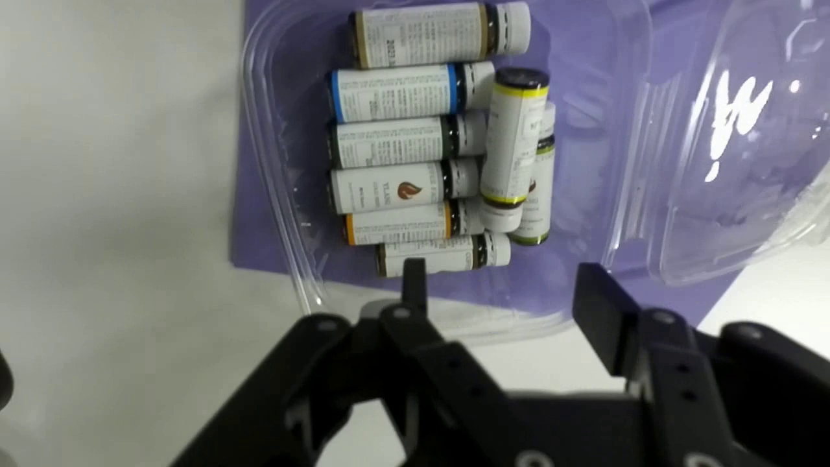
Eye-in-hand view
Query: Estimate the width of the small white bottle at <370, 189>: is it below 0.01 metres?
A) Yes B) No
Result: B
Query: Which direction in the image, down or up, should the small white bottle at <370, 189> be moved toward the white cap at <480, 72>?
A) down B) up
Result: B
